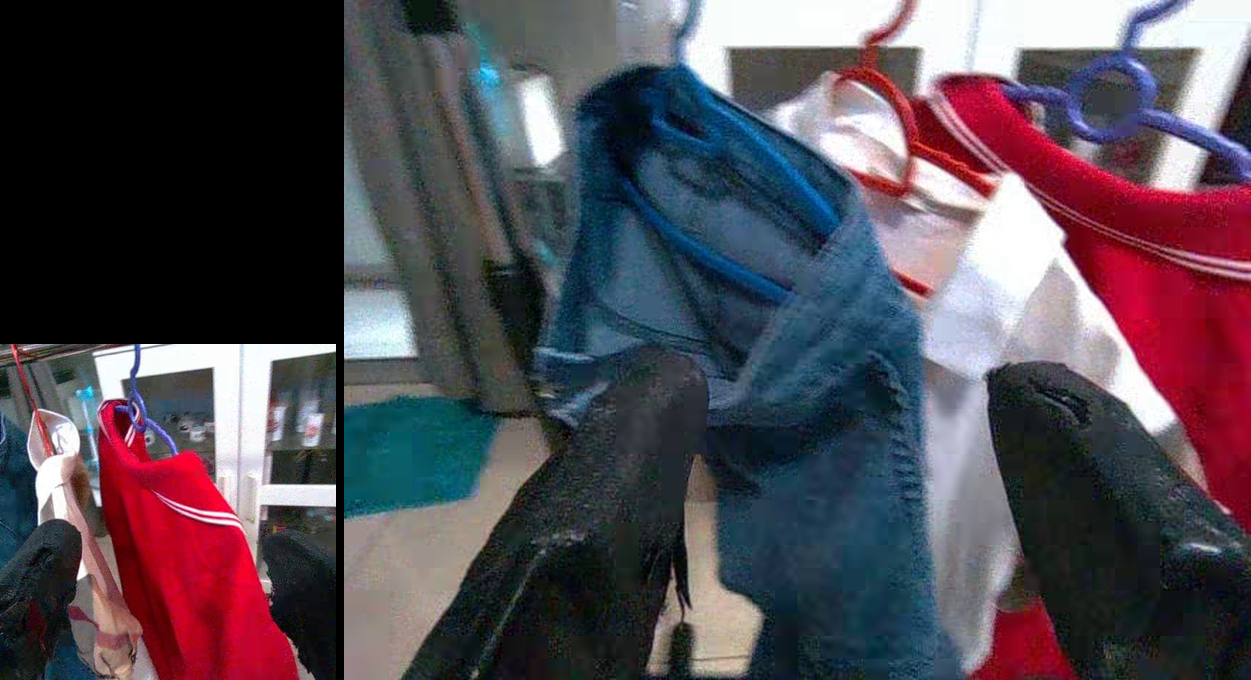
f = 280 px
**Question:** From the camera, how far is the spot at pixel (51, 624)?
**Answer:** about 7.3 cm

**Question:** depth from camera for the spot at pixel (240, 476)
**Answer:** about 84.6 cm

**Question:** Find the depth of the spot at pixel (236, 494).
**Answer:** about 88.1 cm

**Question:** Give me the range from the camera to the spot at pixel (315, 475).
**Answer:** about 83.5 cm

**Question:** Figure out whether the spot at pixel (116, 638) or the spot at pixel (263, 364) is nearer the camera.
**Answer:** the spot at pixel (116, 638)

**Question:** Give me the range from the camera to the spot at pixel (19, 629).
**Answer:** about 6.0 cm

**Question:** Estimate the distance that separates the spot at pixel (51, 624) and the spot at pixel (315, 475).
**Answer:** about 89.5 cm

